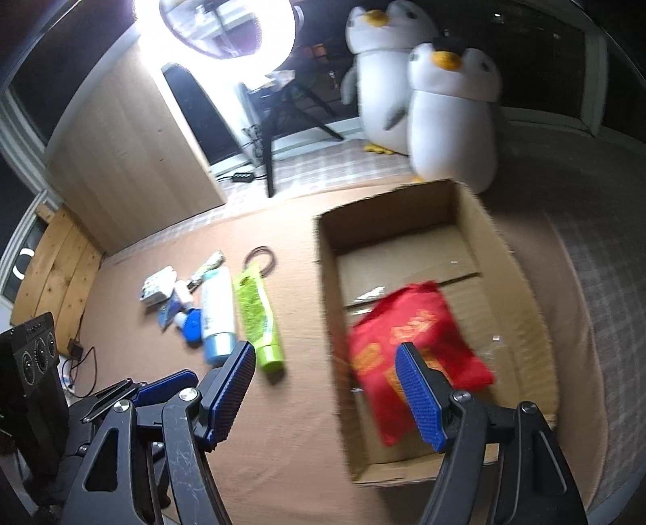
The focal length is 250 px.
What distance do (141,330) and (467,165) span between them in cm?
57.3

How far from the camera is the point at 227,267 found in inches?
14.34

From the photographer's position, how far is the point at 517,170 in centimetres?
28.5

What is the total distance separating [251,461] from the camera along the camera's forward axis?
8.38 inches

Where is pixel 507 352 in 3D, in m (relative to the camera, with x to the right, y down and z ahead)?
(0.175, 0.069, 0.184)

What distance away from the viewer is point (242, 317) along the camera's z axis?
300mm

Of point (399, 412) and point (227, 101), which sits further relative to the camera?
point (227, 101)

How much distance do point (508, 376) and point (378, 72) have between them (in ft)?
1.34

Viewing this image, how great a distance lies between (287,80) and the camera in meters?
0.32

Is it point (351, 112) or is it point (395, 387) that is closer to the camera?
point (395, 387)

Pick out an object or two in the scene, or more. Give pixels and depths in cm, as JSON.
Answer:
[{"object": "open cardboard box", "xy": [521, 291], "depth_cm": 16.2}, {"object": "tan cloth", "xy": [283, 424], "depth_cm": 22.8}, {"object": "red packet", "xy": [439, 338], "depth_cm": 17.3}]

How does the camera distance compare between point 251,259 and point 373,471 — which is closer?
point 373,471

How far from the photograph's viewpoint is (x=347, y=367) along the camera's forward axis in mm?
214

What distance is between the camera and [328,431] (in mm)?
212

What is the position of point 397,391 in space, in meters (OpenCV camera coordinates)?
(0.055, 0.083, 0.169)

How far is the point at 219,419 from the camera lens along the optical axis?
0.07 metres

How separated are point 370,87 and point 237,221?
1.041 ft

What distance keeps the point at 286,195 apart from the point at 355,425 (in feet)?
1.19
